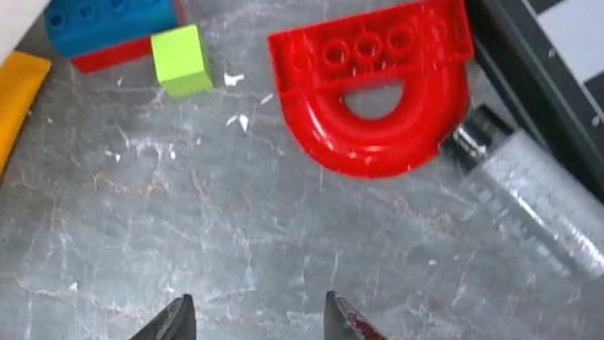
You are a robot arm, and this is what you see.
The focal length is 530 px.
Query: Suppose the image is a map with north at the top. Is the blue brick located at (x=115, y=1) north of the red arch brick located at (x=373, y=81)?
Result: Yes.
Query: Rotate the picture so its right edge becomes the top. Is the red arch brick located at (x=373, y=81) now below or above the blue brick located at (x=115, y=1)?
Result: Above.
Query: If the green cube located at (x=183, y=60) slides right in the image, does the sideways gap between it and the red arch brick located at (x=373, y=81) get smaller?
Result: Yes.
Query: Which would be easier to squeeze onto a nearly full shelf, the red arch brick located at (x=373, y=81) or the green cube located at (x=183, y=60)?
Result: The green cube.
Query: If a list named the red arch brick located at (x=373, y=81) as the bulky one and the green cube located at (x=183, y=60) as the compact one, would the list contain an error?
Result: No.
